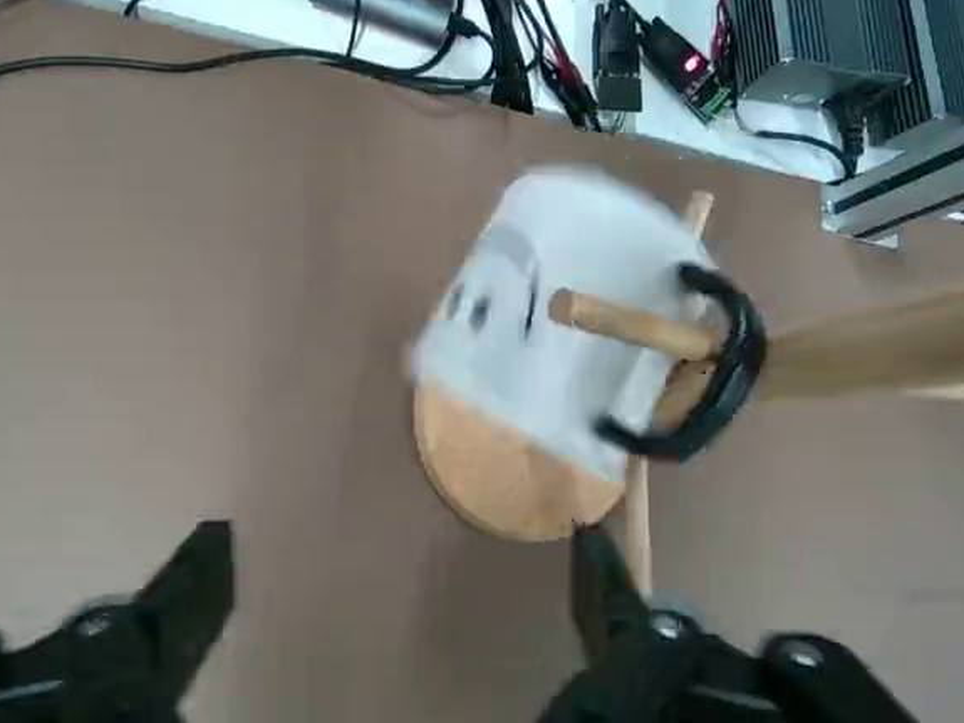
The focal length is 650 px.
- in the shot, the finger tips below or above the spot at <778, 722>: above
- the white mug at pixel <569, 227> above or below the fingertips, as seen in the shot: above
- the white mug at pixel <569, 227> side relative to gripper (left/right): right
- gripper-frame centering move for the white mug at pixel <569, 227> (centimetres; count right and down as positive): (5, -8)
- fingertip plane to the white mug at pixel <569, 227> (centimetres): 6
